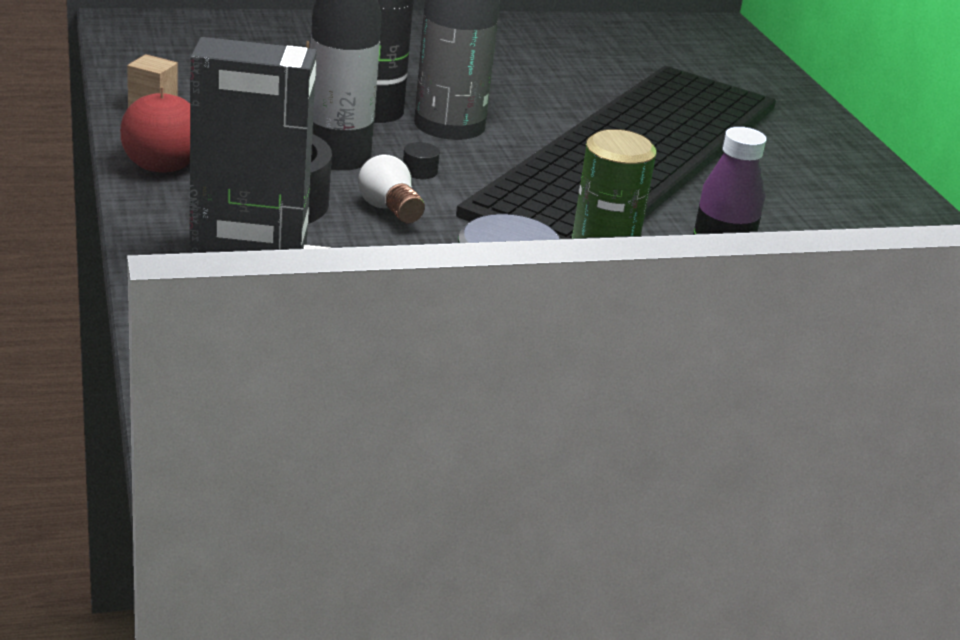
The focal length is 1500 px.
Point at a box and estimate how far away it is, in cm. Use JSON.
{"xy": [250, 145], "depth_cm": 113.2}
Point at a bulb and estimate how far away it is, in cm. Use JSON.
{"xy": [390, 188], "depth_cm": 125.5}
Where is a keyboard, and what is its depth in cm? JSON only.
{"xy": [646, 109], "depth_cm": 149.5}
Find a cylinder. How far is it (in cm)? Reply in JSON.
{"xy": [421, 160], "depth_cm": 133.6}
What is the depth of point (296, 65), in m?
1.100
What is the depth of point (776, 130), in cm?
152.8
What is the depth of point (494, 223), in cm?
121.3
